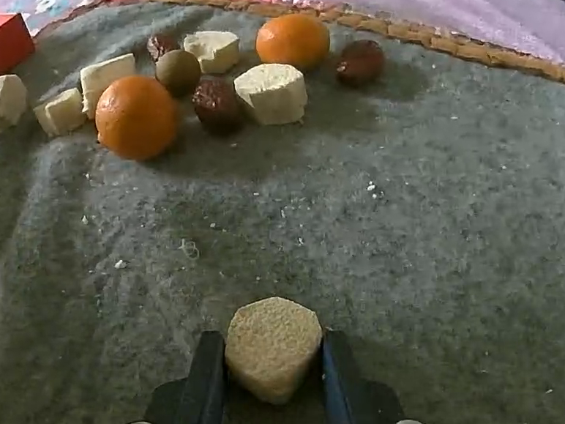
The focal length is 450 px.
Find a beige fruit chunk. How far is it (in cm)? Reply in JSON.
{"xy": [274, 335], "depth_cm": 11.9}
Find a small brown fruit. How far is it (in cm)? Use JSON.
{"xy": [217, 107], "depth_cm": 18.0}
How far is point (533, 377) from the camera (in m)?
0.11
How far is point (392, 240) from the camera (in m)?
0.15
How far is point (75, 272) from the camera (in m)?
0.15
